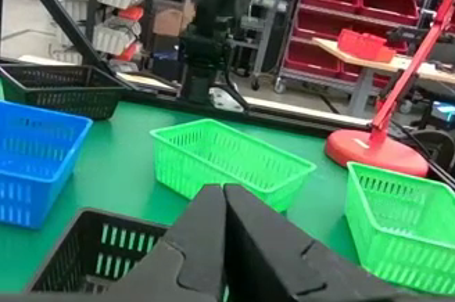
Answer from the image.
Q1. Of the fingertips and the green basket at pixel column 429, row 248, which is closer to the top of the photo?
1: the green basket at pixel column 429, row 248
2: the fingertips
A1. 2: the fingertips

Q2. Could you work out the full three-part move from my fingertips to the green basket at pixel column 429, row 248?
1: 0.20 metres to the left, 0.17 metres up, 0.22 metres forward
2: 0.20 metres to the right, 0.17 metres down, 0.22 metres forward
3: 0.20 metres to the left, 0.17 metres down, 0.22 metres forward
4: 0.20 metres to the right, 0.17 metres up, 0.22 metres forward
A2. 2: 0.20 metres to the right, 0.17 metres down, 0.22 metres forward

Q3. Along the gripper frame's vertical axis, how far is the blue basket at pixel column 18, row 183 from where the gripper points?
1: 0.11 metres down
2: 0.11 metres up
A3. 1: 0.11 metres down

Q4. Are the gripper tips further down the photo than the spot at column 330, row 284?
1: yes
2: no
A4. 2: no

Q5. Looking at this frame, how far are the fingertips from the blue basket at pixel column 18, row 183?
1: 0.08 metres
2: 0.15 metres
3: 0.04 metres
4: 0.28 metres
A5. 4: 0.28 metres

